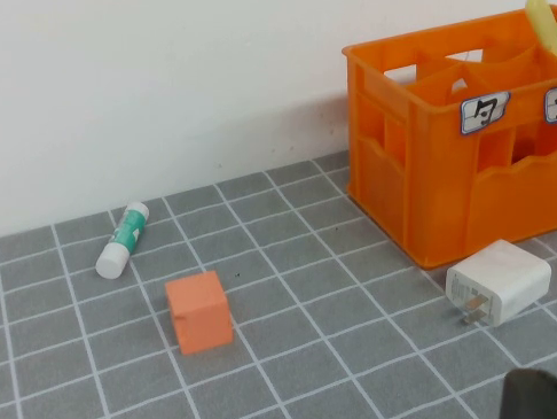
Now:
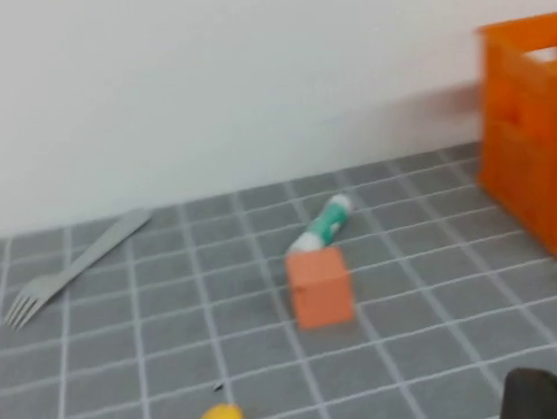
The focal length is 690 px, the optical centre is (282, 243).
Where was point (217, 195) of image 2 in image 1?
[92, 215]
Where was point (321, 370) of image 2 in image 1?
[204, 396]
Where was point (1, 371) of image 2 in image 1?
out of view
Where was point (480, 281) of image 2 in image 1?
[352, 294]
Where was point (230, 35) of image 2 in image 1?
[95, 55]
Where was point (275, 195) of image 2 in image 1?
[152, 213]
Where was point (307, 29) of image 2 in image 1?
[174, 47]
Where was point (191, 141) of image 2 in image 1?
[61, 162]
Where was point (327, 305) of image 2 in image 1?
[207, 331]
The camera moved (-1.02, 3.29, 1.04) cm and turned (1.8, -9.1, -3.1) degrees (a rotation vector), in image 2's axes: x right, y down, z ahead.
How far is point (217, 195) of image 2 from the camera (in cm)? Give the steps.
Same point in image 1: (92, 215)
Lens distortion: small
Corrected for the turn = (92, 215) rotated by (-1.8, 9.1, 3.1) degrees = (207, 230)
Parallax in y = 230 - 195 = 35 px
Pixels from centre = 230 - 243 = -13 px
Depth = (focal length × move down - pixels from centre × move ahead) / parallax = (690 × 3.29 - (-13) × 1.04) / 35 = (2270.1 - (-13.52)) / 35 = 2283.62 / 35 = 65.2 cm
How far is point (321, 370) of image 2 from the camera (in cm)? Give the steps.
Same point in image 1: (204, 396)
Lens distortion: small
Corrected for the turn = (204, 396) rotated by (-1.8, 9.1, 3.1) degrees = (305, 416)
Parallax in y = 416 - 370 = 46 px
Pixels from centre = 416 - 243 = 173 px
Depth = (focal length × move down - pixels from centre × move ahead) / parallax = (690 × 3.29 - 173 × 1.04) / 46 = (2270.1 - 179.92) / 46 = 2090.18 / 46 = 45.4 cm
